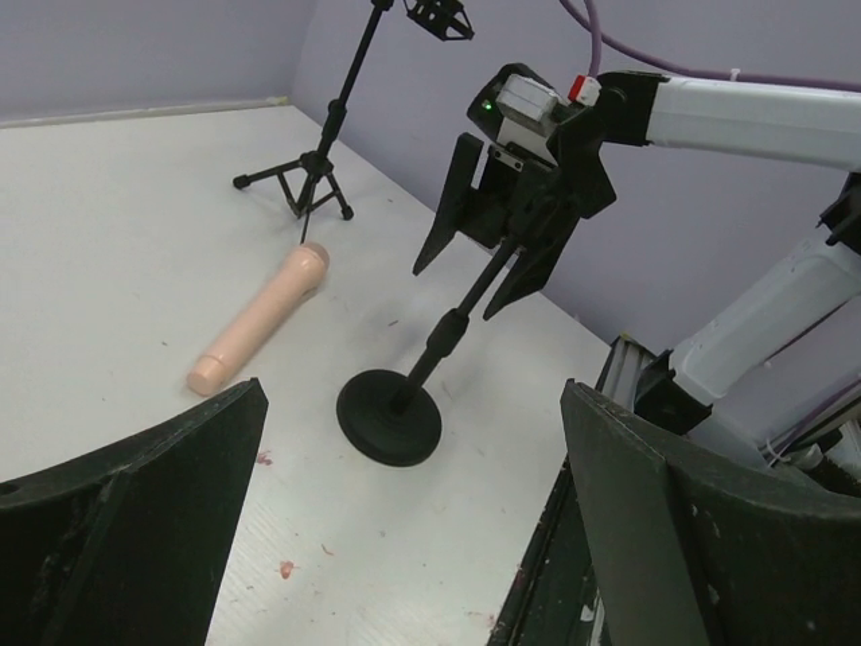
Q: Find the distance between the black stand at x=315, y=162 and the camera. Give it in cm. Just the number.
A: 63.4
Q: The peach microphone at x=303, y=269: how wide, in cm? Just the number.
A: 3.3
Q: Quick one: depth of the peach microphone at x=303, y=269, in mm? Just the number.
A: 570
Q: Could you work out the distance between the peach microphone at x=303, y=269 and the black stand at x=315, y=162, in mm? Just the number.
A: 152
